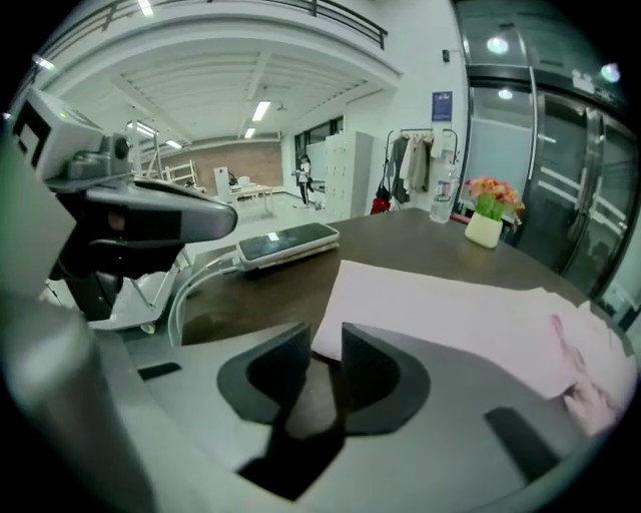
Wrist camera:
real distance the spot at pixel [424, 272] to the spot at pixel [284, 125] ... 22.2 ft
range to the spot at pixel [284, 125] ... 15.4 ft
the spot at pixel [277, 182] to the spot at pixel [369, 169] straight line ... 17.3 ft
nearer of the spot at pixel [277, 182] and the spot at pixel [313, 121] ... the spot at pixel [313, 121]
